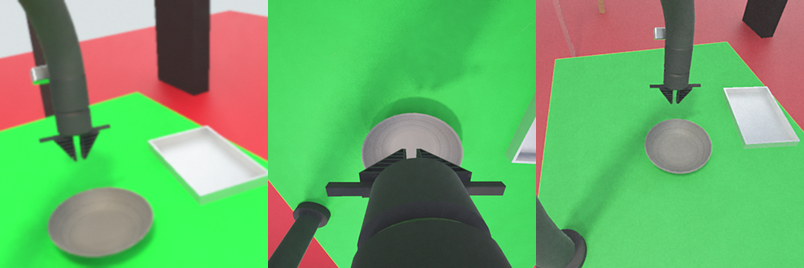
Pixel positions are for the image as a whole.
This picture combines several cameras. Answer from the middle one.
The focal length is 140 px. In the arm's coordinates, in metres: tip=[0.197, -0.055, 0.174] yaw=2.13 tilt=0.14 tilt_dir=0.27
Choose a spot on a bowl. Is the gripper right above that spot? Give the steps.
Bowl: pixel (411, 139)
Where the gripper would land: (409, 118)
Error right in the image ≈ 0.005 m
Error up in the image ≈ -0.046 m
Image right, in the arm's axes = (cos(yaw), sin(yaw)) = (cos(2.13), sin(2.13)) = (-0.531, 0.848)
Image up, in the arm's axes = (-sin(yaw), cos(yaw)) = (-0.848, -0.531)
Move = error right * image right + error up * image up = 0.005 * (-0.531, 0.848) + (-0.046) * (-0.848, -0.531) = (0.036, 0.029) m
New position = tip + move = (0.197, -0.055) + (0.036, 0.029) = (0.233, -0.026) m
Distance to move = sqrt(0.036^2 + 0.029^2) = 0.046 m
Lined up (within 0.02 m)? 0.046 >= 0.02, so no
